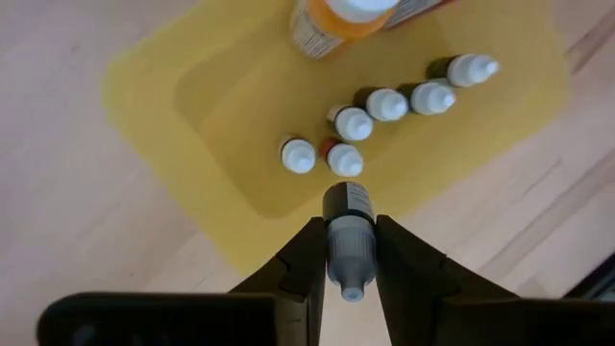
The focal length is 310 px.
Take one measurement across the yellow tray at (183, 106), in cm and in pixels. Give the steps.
Physical span ≈ 31.3 cm
Edge pixels: (151, 163), (551, 19)
Span in pixels = √((551 − 151)² + (163 − 19)²) = 425 px
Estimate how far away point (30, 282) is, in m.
0.20
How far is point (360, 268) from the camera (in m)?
0.09
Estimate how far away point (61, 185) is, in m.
0.19
